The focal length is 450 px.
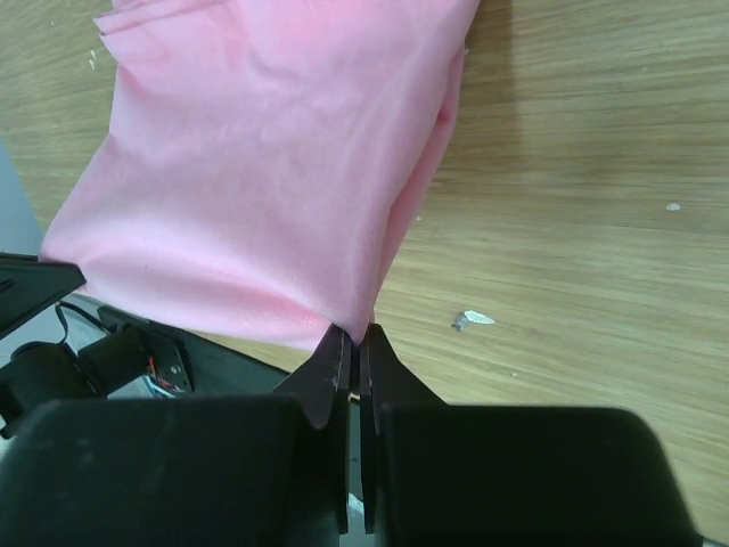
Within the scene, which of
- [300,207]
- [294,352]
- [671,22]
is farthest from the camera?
[294,352]

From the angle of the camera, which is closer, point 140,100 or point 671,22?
point 671,22

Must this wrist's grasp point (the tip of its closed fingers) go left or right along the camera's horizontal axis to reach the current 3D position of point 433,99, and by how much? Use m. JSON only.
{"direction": "right", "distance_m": 0.029}

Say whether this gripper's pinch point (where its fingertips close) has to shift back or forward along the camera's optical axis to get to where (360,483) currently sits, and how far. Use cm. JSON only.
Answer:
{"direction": "back", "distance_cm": 9.0}

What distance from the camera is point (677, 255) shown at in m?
0.169

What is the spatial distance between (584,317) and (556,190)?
0.060 m

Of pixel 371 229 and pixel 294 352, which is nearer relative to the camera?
pixel 371 229

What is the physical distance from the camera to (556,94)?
17.2 centimetres

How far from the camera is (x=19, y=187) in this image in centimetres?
67.7

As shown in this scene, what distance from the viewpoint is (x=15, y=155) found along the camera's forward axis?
22.75 inches

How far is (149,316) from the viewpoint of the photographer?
0.810 ft

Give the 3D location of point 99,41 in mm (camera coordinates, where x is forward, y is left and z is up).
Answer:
(350, 211, 183)

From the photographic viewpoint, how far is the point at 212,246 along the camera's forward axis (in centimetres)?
22.0

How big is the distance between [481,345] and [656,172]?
12.0cm

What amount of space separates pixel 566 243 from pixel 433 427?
18.1 cm

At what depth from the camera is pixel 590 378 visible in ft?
0.695

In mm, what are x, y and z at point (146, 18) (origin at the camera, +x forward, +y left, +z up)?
(271, 135, 156)

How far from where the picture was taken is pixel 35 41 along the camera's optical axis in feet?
1.360

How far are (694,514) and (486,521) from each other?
0.823 ft

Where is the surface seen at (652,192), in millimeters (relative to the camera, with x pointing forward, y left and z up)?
(166, -107, 30)

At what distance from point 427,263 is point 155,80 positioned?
8.38 inches

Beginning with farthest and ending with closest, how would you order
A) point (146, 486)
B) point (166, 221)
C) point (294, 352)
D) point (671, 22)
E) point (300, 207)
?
point (294, 352) > point (166, 221) > point (300, 207) > point (671, 22) > point (146, 486)

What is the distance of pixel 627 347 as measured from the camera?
19.5cm

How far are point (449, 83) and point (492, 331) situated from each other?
125 mm

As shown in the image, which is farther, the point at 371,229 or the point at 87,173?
the point at 87,173

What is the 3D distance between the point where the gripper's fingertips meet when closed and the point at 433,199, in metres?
0.100

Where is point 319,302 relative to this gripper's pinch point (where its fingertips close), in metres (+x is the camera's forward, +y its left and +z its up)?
(0.019, 0.015, 0.007)
